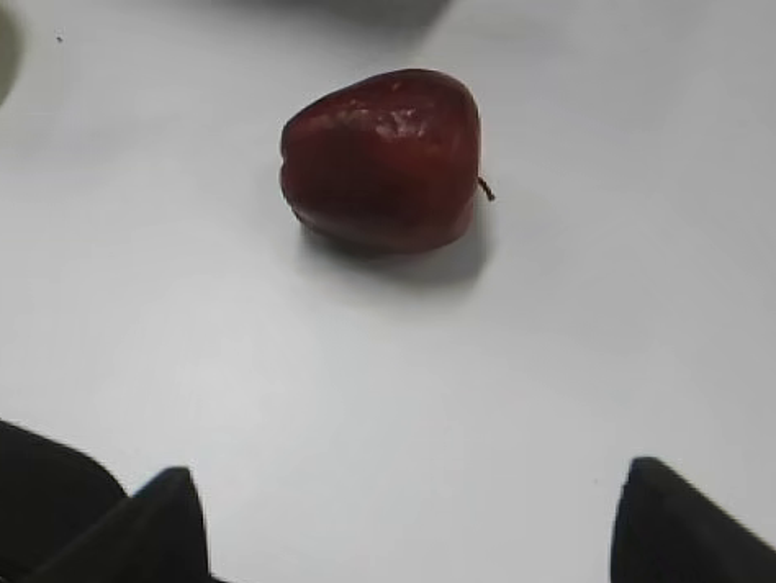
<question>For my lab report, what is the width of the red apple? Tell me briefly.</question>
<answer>The red apple: about 7.9 centimetres.</answer>
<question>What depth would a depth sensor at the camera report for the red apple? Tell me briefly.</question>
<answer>About 29.5 centimetres from the camera.</answer>
